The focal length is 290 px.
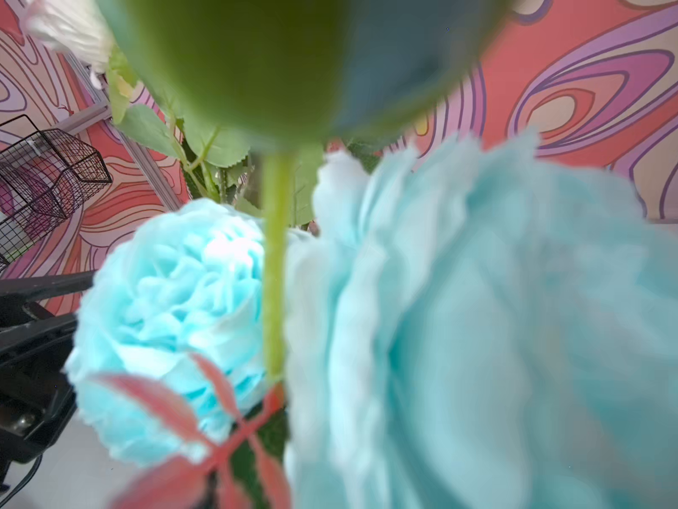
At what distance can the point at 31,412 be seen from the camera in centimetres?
13.3

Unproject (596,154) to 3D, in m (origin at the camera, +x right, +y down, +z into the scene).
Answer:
(0.429, -0.157, 0.544)

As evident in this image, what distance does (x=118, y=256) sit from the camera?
0.285ft

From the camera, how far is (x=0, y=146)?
48.3cm

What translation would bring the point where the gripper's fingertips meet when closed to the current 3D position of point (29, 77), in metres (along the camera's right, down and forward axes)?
(-0.652, -0.406, 0.431)

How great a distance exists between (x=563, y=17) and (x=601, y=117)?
0.162 meters

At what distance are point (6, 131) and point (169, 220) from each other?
0.772m

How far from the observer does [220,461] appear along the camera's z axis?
65 millimetres

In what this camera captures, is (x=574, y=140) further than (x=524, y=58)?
Yes

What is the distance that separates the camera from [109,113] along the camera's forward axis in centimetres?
68.9

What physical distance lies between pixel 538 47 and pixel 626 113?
169 mm

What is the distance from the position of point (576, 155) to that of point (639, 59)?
0.435 feet

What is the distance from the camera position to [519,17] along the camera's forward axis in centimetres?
44.6

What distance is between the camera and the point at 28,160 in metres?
0.513

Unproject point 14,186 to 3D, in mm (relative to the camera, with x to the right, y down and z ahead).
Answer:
(-662, -130, 496)

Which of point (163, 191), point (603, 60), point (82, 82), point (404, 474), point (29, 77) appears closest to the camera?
point (404, 474)

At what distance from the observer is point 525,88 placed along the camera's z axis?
19.93 inches

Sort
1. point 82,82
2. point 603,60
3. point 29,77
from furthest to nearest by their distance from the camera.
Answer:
point 82,82 → point 29,77 → point 603,60

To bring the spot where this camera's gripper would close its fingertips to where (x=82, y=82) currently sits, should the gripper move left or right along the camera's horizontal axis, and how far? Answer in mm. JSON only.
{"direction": "left", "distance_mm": 618}

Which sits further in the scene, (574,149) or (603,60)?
(574,149)

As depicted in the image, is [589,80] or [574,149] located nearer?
[589,80]

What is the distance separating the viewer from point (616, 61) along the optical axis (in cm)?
46.1

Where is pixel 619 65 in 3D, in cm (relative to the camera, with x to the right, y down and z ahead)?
(39.4, -25.0, 46.3)

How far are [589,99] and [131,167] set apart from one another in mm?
1010

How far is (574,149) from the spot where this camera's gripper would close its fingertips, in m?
0.649

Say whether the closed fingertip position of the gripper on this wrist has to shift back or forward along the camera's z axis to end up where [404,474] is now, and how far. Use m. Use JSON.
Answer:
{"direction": "back", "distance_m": 0.035}

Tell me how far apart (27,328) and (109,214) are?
29.16 inches
